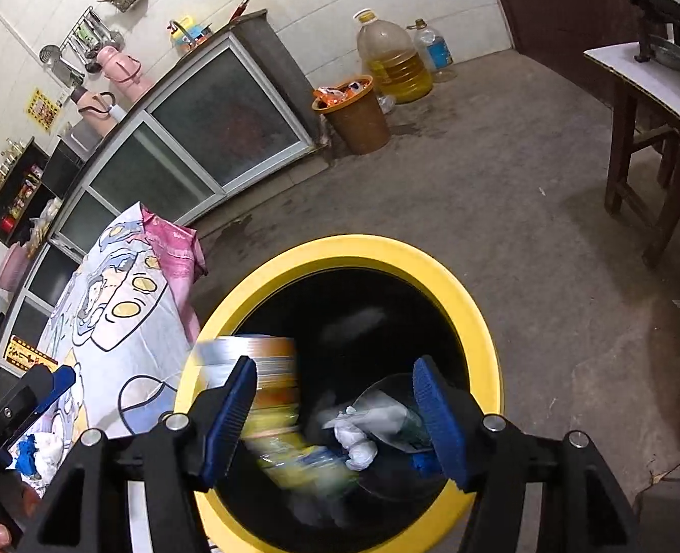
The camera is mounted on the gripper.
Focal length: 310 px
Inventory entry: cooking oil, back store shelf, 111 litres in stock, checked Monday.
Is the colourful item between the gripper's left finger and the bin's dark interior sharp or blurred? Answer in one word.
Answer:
Blurred
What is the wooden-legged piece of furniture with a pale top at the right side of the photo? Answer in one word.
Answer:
Table
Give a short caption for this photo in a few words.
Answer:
Gripper over a kitchen bin
What distance is the surface at (505, 286) from the camera at?
Answer:
64.4 centimetres
How far does the camera sit from the surface at (497, 80)?
Answer:
110.1 centimetres
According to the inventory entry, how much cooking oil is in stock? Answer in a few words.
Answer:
111 litres
Report the point-to-point distance between the surface at (497, 80) and the cartoon-print cloth at (132, 325).
Answer:
159.3 centimetres
is the cartoon-print cloth at (132, 325) closer than 10 centimetres to the camera
Yes or no?
Answer:
No
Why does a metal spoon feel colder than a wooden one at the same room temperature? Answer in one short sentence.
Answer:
Metal conducts heat away from your hand faster than wood does.
